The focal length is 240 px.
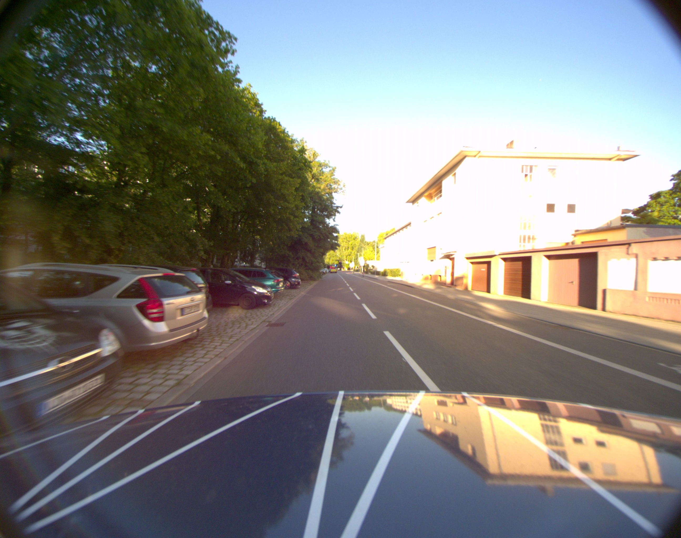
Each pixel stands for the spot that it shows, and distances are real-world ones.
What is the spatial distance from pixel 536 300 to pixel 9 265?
60.0 feet

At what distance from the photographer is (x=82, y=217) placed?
6.55 m

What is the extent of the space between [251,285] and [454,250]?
16.7 meters

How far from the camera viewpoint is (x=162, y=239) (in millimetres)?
8115

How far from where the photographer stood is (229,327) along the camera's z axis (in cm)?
685

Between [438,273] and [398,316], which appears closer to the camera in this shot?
[398,316]

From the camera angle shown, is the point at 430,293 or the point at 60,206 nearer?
the point at 60,206

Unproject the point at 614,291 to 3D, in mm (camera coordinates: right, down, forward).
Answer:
(9770, 701, 8554)

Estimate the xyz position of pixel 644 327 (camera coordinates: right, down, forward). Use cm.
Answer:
(938, 174, 741)

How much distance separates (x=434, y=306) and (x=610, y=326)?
18.4 feet

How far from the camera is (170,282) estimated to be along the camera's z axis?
14.6 ft

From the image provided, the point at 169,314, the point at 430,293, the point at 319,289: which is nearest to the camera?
the point at 169,314

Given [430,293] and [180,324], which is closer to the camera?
[180,324]

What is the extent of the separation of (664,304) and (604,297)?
1.66m

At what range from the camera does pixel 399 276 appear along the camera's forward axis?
132ft

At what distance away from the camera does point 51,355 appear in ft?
7.30

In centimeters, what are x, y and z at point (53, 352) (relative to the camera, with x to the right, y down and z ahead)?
(-275, 77, 228)

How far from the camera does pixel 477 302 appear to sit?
1338 cm

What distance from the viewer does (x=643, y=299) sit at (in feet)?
25.3

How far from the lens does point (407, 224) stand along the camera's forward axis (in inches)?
2490

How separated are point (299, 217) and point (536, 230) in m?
18.1

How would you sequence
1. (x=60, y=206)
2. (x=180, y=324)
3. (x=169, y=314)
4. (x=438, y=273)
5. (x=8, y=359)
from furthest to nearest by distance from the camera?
1. (x=438, y=273)
2. (x=60, y=206)
3. (x=180, y=324)
4. (x=169, y=314)
5. (x=8, y=359)

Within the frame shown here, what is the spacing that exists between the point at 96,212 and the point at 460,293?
1964cm
